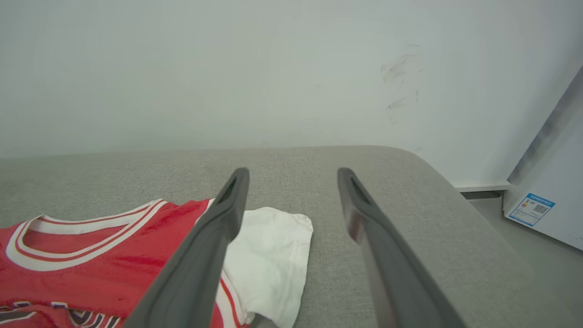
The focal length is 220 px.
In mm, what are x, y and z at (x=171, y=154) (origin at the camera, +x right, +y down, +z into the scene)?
(-219, -15, 402)

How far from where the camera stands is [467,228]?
0.279 m

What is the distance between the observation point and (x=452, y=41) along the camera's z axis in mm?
499

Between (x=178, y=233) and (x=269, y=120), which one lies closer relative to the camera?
(x=178, y=233)

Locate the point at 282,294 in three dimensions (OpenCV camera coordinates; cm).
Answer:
(-0.8, 11.9, 19.7)

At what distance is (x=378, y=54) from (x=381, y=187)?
34.0 cm

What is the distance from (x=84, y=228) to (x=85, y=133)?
45.3 centimetres

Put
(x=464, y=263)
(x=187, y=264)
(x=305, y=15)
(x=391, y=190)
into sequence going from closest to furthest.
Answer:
(x=187, y=264), (x=464, y=263), (x=391, y=190), (x=305, y=15)

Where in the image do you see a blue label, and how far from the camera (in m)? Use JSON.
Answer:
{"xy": [530, 209], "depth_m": 0.645}

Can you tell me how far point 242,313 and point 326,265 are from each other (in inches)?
3.55

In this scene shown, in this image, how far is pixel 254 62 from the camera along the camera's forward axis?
1.624ft

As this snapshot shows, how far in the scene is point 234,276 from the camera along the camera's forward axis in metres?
0.205

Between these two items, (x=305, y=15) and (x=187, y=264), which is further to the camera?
(x=305, y=15)

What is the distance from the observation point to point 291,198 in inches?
11.86

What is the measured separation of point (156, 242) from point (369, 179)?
296 mm

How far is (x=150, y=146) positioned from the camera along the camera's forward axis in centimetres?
58.8

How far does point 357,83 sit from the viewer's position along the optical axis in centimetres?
54.0

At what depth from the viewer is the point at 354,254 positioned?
0.237 meters
